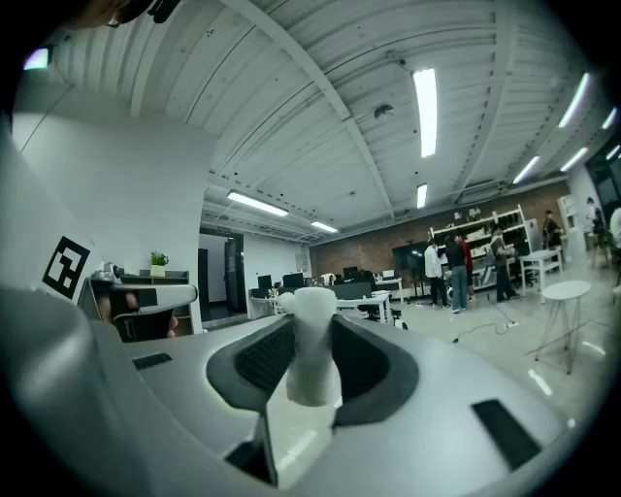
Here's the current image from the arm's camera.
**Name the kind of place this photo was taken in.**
An indoor office or workshop

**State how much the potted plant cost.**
Can't tell from the photo

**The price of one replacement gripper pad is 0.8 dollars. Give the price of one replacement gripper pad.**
One replacement gripper pad costs 0.8 dollars.

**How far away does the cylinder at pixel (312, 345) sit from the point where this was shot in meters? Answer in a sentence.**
The cylinder at pixel (312, 345) appears at a camera distance of 0.10 metres.

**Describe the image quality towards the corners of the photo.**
The corners are dark and the view is strongly curved, as with a fisheye lens.

